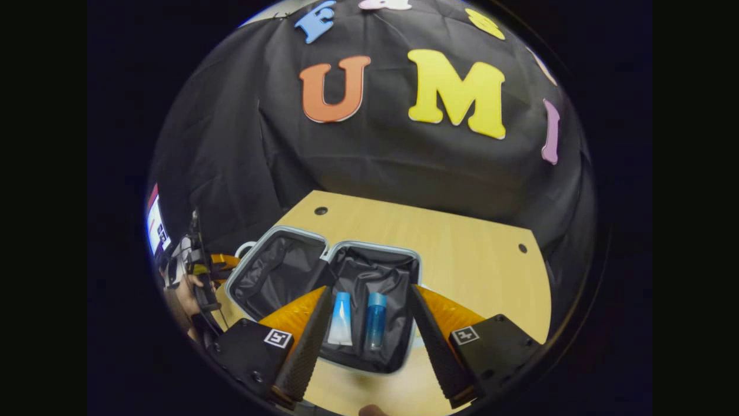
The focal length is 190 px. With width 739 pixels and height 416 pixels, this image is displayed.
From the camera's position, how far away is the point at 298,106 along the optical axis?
0.667 meters

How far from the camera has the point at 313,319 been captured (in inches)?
3.78

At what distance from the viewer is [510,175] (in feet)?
1.909

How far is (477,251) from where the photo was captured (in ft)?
1.683

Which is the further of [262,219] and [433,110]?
[262,219]

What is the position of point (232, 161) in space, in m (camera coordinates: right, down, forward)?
(-0.574, -0.244, 0.646)

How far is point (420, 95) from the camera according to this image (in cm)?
55.4

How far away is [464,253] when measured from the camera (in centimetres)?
51.4

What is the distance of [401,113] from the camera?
62.6 centimetres

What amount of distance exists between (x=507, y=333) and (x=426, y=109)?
710 millimetres

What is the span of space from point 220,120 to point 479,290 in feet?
3.593

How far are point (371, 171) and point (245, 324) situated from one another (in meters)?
0.756

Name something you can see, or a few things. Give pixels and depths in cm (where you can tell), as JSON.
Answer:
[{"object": "white-and-blue squeeze tube", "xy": [340, 319]}, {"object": "pale wooden tabletop", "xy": [464, 244], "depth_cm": 54.6}, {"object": "blue bottle", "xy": [375, 320]}]

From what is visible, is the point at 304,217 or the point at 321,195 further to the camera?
the point at 321,195

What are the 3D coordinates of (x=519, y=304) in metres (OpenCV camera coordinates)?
(0.403, 0.273, 0.328)

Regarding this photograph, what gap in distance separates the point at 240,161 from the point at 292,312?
845 millimetres

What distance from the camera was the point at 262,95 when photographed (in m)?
0.628
